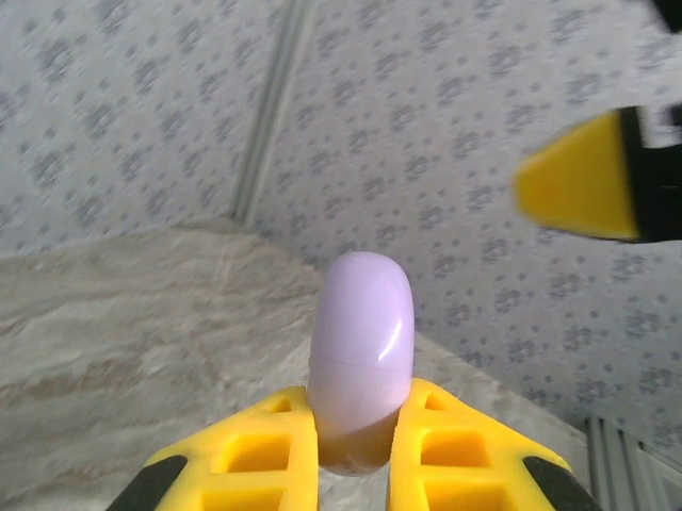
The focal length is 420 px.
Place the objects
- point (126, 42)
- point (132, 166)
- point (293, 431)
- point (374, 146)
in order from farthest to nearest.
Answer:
point (374, 146)
point (132, 166)
point (126, 42)
point (293, 431)

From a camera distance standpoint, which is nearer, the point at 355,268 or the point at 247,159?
the point at 355,268

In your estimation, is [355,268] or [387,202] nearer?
[355,268]

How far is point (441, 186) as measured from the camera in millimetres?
690

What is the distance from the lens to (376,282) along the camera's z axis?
0.273 feet

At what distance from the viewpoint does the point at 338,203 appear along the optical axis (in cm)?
78.3

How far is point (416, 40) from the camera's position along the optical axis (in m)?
0.660

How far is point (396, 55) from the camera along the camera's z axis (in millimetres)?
678

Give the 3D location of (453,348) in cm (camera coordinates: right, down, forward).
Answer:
(18.9, 16.4, 73.8)

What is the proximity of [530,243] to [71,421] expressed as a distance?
0.617 meters

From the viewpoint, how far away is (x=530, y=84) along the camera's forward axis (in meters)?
0.603

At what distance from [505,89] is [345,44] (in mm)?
280

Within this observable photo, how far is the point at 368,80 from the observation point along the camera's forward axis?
2.321 feet

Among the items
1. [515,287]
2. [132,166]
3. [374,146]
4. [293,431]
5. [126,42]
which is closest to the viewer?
[293,431]

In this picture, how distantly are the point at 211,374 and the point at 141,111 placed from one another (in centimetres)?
38.4

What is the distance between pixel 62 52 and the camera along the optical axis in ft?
1.525

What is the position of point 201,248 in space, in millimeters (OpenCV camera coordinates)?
(-234, -12, 677)

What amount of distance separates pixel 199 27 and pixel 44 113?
9.69 inches

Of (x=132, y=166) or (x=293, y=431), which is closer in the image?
(x=293, y=431)

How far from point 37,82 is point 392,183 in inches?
19.87

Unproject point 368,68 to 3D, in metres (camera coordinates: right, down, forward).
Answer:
(0.037, -0.317, 0.703)

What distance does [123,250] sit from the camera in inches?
23.30

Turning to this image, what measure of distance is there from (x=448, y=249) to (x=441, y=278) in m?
0.052
